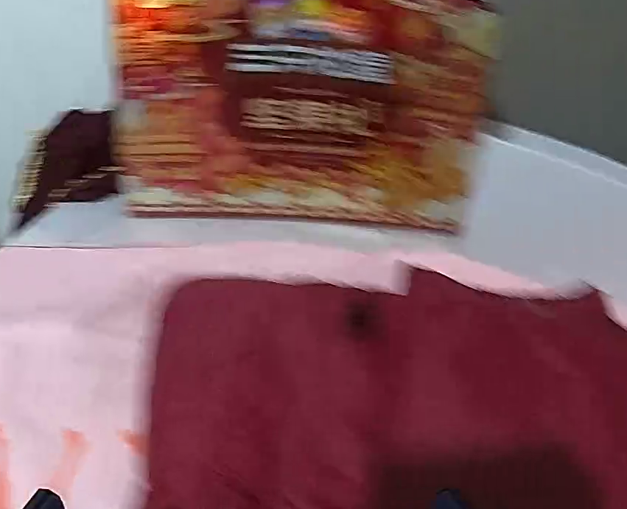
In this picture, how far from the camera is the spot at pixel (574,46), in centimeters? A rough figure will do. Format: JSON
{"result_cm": 61}
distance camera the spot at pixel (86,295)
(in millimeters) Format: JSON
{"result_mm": 327}
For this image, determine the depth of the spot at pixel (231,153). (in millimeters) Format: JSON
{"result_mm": 488}
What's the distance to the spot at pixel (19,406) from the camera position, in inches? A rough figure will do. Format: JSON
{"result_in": 8}
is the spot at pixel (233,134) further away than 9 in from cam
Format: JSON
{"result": true}
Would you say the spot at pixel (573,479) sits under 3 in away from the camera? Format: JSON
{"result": false}
